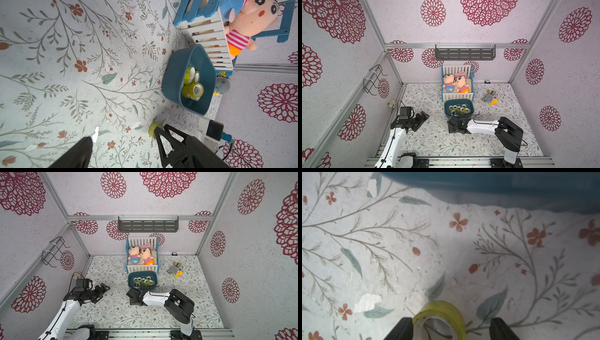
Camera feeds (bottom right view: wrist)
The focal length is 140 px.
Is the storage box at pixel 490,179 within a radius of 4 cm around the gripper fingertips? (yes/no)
No.
